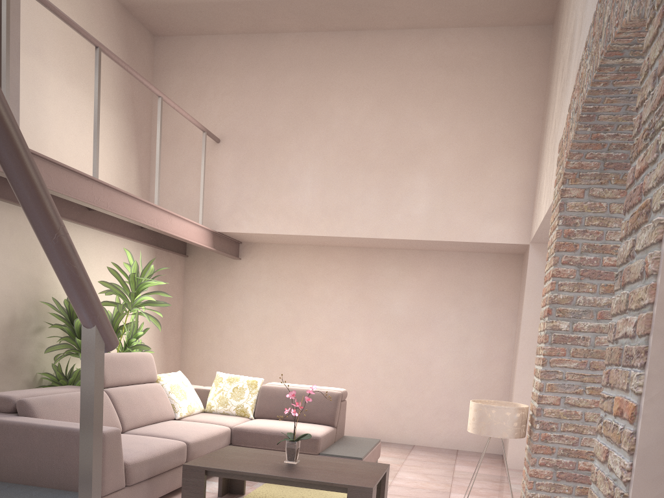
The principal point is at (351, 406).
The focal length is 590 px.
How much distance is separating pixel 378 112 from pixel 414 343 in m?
2.45

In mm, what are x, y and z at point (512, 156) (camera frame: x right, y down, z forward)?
(1566, -2432, 5729)

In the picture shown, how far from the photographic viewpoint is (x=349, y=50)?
19.5 ft

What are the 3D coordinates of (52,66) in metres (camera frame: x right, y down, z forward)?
(-2.52, -2.86, 4.95)

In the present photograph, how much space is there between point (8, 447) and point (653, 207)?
11.1 ft

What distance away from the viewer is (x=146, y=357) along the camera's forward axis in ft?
16.2

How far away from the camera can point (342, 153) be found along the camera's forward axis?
6.06 meters

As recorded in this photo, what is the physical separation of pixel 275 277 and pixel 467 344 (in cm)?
242

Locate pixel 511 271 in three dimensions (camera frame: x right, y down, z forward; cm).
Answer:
(176, -149, 649)

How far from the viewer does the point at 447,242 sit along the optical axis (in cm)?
604

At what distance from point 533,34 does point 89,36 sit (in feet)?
13.0

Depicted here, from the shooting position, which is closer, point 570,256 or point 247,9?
point 570,256

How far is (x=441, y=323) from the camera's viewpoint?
6.70 meters

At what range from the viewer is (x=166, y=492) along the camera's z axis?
157 inches

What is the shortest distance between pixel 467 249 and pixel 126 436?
162 inches

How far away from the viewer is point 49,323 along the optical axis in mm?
4850

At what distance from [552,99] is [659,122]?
3.85m

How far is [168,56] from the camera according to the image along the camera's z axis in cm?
633

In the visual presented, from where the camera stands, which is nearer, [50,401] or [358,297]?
[50,401]

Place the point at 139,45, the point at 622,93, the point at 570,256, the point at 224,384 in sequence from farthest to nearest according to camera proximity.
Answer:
the point at 139,45 > the point at 224,384 > the point at 570,256 > the point at 622,93

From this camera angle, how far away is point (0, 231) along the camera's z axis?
4.45 m

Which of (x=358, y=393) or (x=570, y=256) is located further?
(x=358, y=393)

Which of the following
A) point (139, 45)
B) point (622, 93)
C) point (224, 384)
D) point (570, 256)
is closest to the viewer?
point (622, 93)
